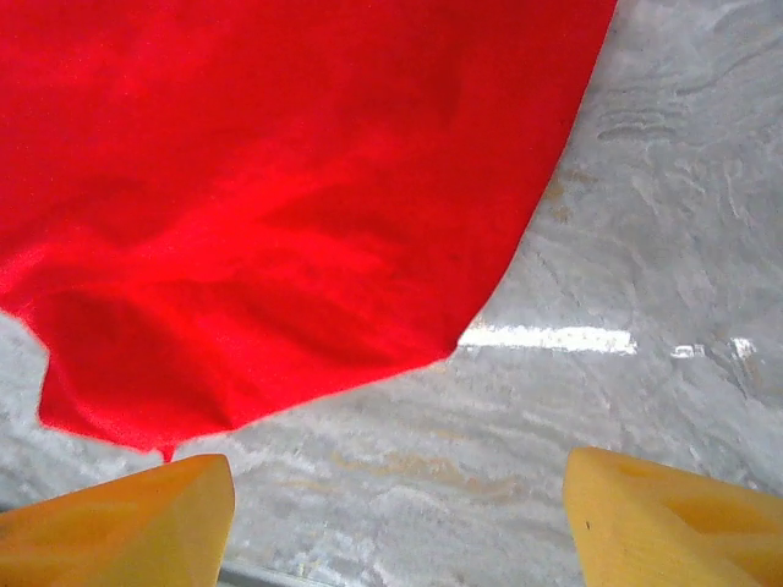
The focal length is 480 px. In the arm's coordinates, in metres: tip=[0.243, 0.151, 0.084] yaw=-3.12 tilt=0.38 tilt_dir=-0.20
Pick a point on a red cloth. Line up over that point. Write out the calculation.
Red cloth: pixel (267, 201)
Where the gripper would land: (475, 330)
Gap right in the image ≈ -0.064 m
Gap up in the image ≈ 0.042 m
Image right, in the arm's axes = (cos(yaw), sin(yaw)) = (cos(-3.12), sin(-3.12)) = (-1.000, -0.022)
Image up, in the arm's axes = (-sin(yaw), cos(yaw)) = (0.022, -1.000)
Move = gap right × image right + gap up × image up = -0.064 × (-1.000, -0.022) + 0.042 × (0.022, -1.000) = (0.065, -0.041) m
Goal = tip + move = (0.243, 0.151) + (0.065, -0.041) = (0.308, 0.110) m
Length of the move = √(0.065² + (-0.041)²) = 0.077 m
Lined up to begin with (within 0.02 m)? 0.077 ≥ 0.02, so no
